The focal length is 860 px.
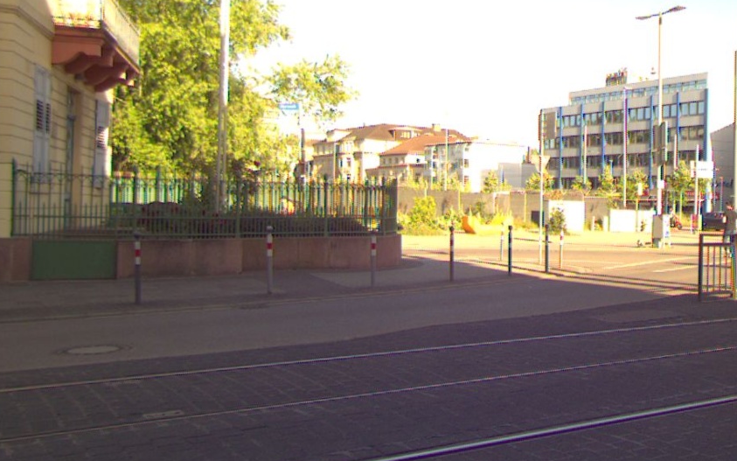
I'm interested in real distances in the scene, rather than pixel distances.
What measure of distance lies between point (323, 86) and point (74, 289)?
49.4 metres

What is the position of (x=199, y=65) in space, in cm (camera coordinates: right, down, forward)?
(-1073, -1035, 5806)

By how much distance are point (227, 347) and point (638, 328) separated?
4.35 metres

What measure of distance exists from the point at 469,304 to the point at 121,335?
14.9ft

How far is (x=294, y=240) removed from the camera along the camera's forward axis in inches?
691

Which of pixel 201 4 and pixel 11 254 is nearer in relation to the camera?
pixel 11 254

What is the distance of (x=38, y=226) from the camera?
1526cm

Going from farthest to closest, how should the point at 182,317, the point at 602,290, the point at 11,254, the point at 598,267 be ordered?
the point at 598,267
the point at 11,254
the point at 602,290
the point at 182,317

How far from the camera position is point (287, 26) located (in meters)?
62.8

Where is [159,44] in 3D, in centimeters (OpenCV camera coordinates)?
(-1226, -1076, 5373)

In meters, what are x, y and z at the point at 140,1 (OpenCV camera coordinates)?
(-13.76, -13.62, 55.41)

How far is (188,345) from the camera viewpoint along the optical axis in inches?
345

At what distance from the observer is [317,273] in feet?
52.2

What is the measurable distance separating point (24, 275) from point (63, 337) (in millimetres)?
5922

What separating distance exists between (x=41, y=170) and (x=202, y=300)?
14.4 ft

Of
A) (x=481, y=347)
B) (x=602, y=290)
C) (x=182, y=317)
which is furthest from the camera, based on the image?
(x=602, y=290)

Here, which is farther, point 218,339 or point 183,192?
point 183,192

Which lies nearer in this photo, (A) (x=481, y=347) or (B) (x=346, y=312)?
(A) (x=481, y=347)

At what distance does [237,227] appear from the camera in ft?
57.5

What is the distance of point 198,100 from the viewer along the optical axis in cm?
5857

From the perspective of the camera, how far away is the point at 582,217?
185 feet

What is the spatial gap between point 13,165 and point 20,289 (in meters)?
2.71

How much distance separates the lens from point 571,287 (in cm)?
1424
